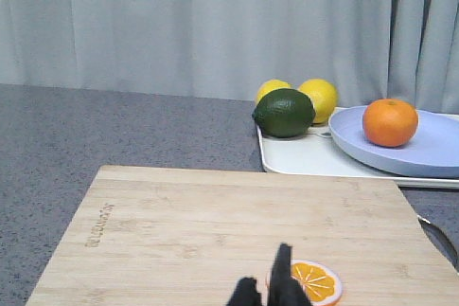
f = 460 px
Q1. Determine whether the orange at (x=389, y=118) is wider than 30 mm.
A1. Yes

Q2. What distance separates the tray at (x=311, y=153) from the camera, in millimeters? No need to be exact.
A2. 623 mm from the camera.

Q3. Does the wooden cutting board or the orange at (x=389, y=118) sit farther from the camera?
A3. The orange lies farther out.

